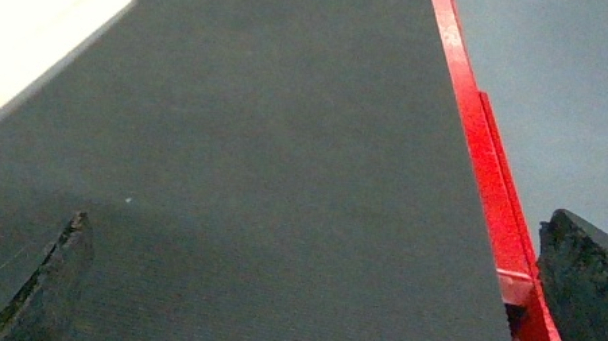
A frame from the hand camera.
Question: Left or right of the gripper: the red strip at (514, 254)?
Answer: right

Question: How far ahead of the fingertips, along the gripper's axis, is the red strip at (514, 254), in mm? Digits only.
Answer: 233

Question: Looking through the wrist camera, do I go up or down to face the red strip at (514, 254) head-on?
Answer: down

